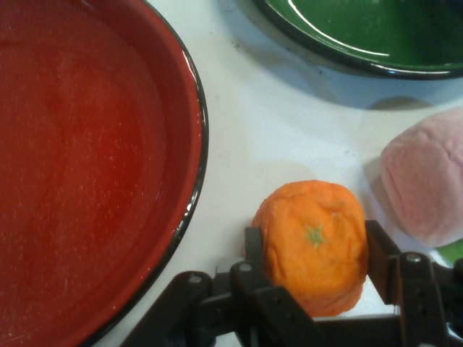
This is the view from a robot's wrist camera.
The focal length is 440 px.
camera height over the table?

About 23.7 centimetres.

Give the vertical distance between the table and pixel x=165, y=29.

About 3.9 centimetres.

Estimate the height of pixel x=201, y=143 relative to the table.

About 3.6 centimetres.

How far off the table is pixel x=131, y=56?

About 1.8 centimetres.

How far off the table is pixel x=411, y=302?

About 12.8 centimetres.

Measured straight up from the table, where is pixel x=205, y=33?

About 0.0 centimetres.

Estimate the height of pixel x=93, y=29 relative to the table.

About 1.7 centimetres.

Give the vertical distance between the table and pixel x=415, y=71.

About 2.8 centimetres.

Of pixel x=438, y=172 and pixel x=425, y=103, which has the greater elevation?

Pixel x=438, y=172.

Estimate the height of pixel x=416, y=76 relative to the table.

About 2.4 centimetres.

